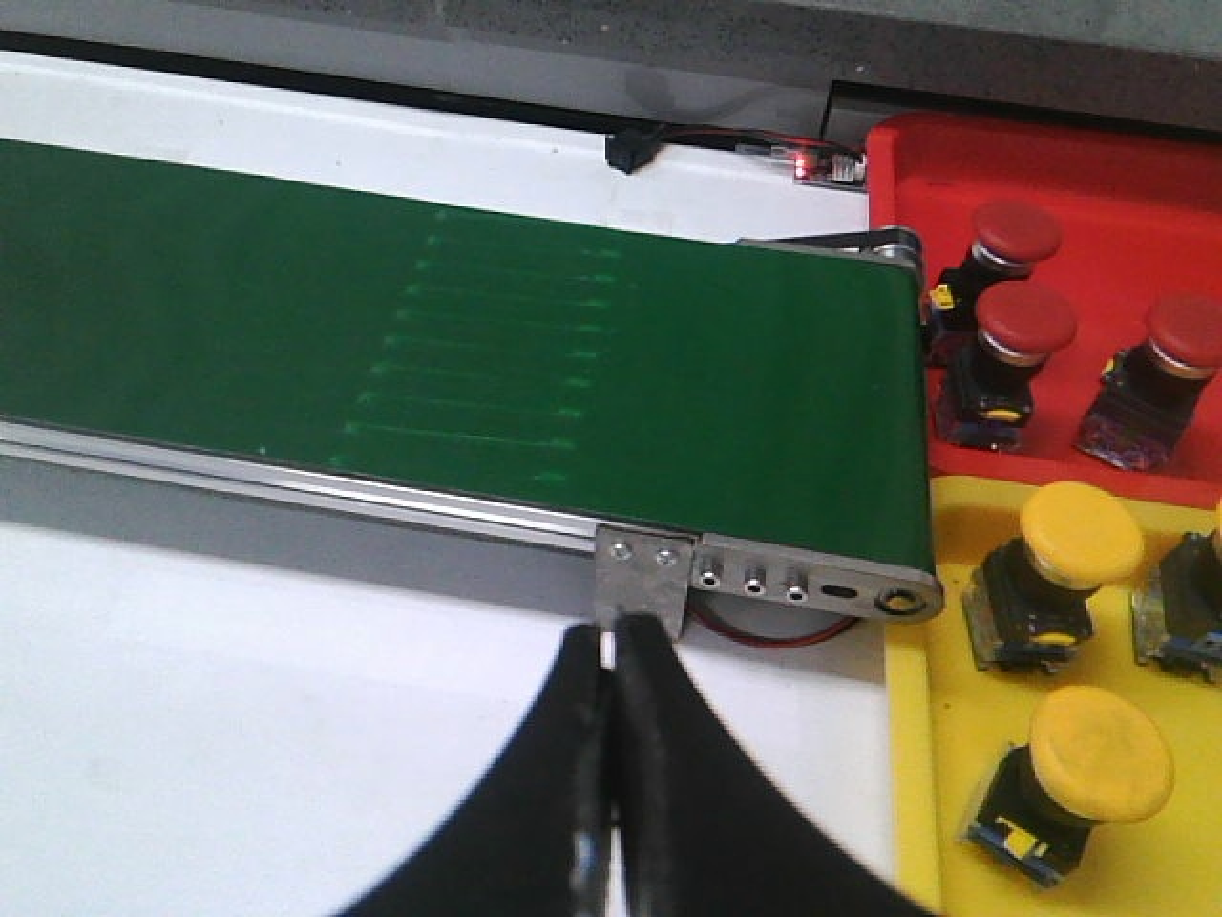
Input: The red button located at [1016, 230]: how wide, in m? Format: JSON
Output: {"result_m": 0.035}
